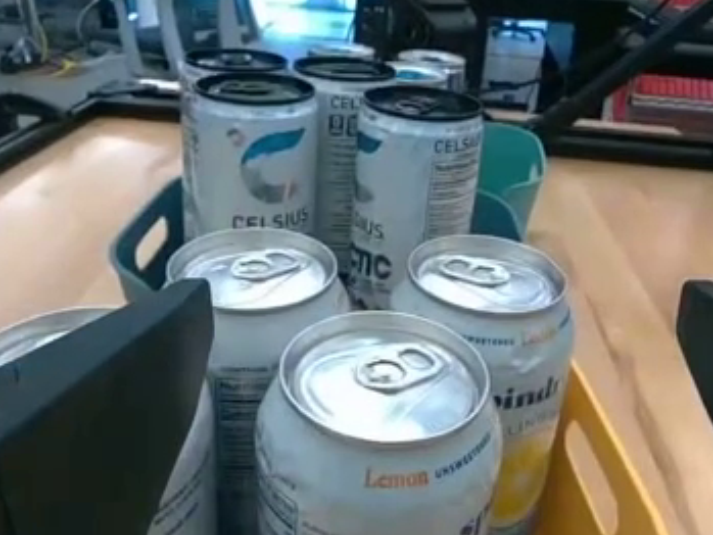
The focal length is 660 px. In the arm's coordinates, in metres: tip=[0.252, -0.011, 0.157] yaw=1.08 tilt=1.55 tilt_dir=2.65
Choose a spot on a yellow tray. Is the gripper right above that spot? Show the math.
Yellow tray: pixel (581, 517)
Going straight down, the gripper lands: below the image
Gap right in the image ≈ 0.057 m
Gap up in the image ≈ 0.068 m
Image right, in the arm's axes = (cos(yaw), sin(yaw)) = (cos(1.08), sin(1.08)) = (0.471, 0.882)
Image up, in the arm's axes = (-sin(yaw), cos(yaw)) = (-0.882, 0.471)
Move = gap right × image right + gap up × image up = 0.057 × (0.471, 0.882) + 0.068 × (-0.882, 0.471) = (-0.033, 0.082) m
New position = tip + move = (0.252, -0.011) + (-0.033, 0.082) = (0.219, 0.071) m
Length of the move = √((-0.033)² + 0.082²) = 0.088 m
Lined up (within 0.02 m)? 0.088 ≥ 0.02, so no
